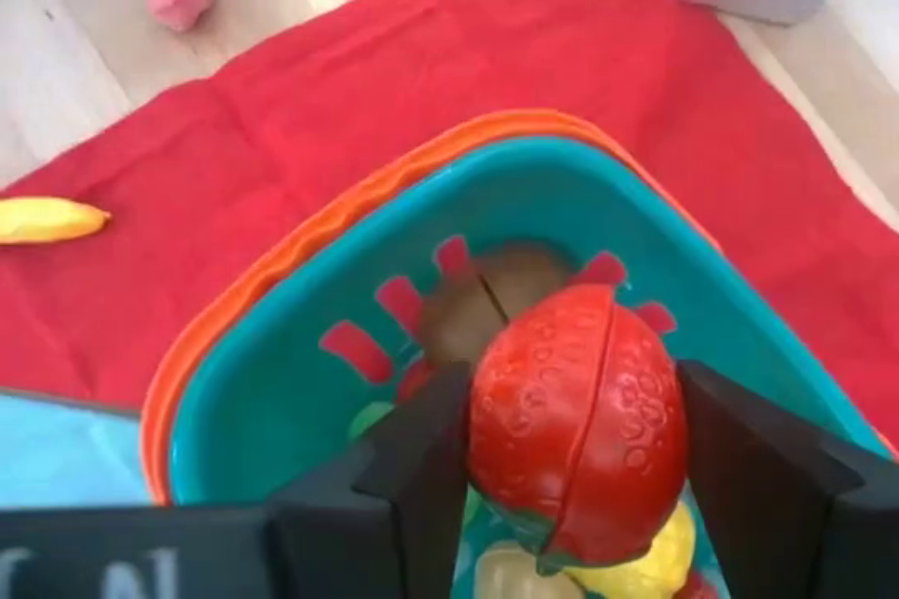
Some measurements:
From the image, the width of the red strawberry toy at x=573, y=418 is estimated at 4.1 centimetres.
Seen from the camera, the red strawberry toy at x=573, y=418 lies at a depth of 8.2 centimetres.
